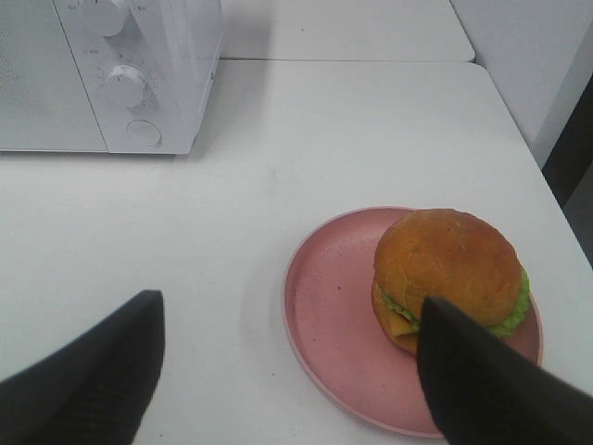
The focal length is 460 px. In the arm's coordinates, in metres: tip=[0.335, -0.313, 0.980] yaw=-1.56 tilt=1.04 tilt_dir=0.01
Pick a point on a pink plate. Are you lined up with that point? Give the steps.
Pink plate: pixel (324, 311)
Spot straight below the gripper: below the image
Gap right in the image ≈ 0.030 m
Gap up in the image ≈ 0.129 m
Image right, in the arm's axes = (cos(yaw), sin(yaw)) = (cos(-1.56), sin(-1.56)) = (0.011, -1.000)
Image up, in the arm's axes = (-sin(yaw), cos(yaw)) = (1.000, 0.011)
Move = gap right × image right + gap up × image up = 0.030 × (0.011, -1.000) + 0.129 × (1.000, 0.011) = (0.129, -0.029) m
Goal = tip + move = (0.335, -0.313) + (0.129, -0.029) = (0.464, -0.342) m
Length of the move = √(0.129² + (-0.029)²) = 0.132 m
Lined up (within 0.02 m)? 0.132 ≥ 0.02, so no
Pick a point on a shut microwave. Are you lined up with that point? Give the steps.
Shut microwave: pixel (158, 74)
Spot straight below the gripper: below the image
Gap right in the image ≈ -0.127 m
Gap up in the image ≈ 0.334 m
Image right, in the arm's axes = (cos(yaw), sin(yaw)) = (cos(-1.56), sin(-1.56)) = (0.011, -1.000)
Image up, in the arm's axes = (-sin(yaw), cos(yaw)) = (1.000, 0.011)
Move = gap right × image right + gap up × image up = -0.127 × (0.011, -1.000) + 0.334 × (1.000, 0.011) = (0.333, 0.131) m
Goal = tip + move = (0.335, -0.313) + (0.333, 0.131) = (0.668, -0.182) m
Length of the move = √(0.333² + 0.131²) = 0.358 m
Lined up (within 0.02 m)? 0.358 ≥ 0.02, so no
